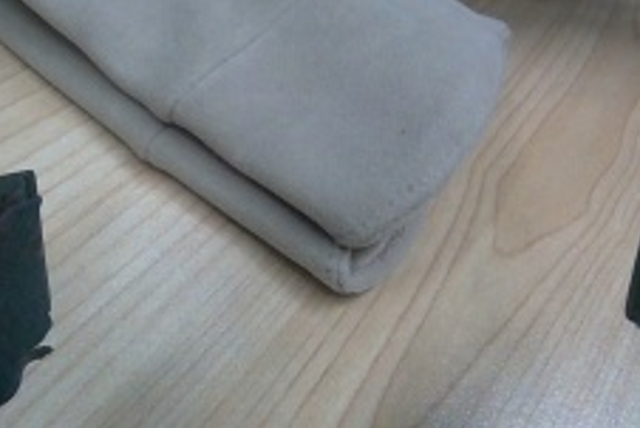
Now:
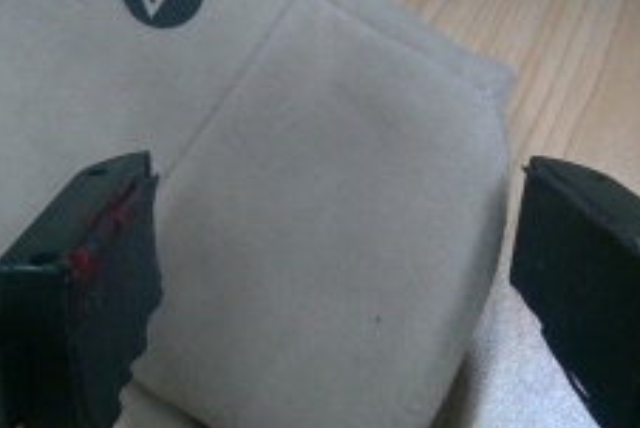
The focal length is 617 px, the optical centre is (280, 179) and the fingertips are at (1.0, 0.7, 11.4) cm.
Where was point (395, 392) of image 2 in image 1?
[413, 171]
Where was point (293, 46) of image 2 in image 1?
out of view
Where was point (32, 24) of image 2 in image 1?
out of view
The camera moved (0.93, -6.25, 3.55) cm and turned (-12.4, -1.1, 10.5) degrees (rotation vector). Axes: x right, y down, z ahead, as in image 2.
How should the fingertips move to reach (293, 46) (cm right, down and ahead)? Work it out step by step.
Match in image 1: out of view, so can't triangulate
Depth ≈ 11.4 cm
Right of the camera = (x - centre x) · depth / focal length = (293 - 280) · 11.4 / 617 = 0.2 cm
Down from the camera = (y - centre y) · depth / focal length = (46 - 179) · 11.4 / 617 = -2.5 cm
Offset = (right, down, depth) - fingertips = (0.2, -2.5, 11.4) - (1.0, 0.7, 11.4) = (-0.8, -3.2, 0.0) cm
Between the fingers? no
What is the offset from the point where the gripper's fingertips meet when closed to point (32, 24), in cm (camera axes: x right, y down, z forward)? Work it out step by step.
Match in image 1: out of view, so can't triangulate
Depth ≈ 11.2 cm
Right of the camera = (x - centre x) · depth / focal length = (32 - 280) · 11.2 / 617 = -4.5 cm
Down from the camera = (y - centre y) · depth / focal length = (24 - 179) · 11.2 / 617 = -2.8 cm
Offset = (right, down, depth) - fingertips = (-4.5, -2.8, 11.2) - (1.0, 0.7, 11.4) = (-5.5, -3.5, -0.2) cm
Between the fingers? no
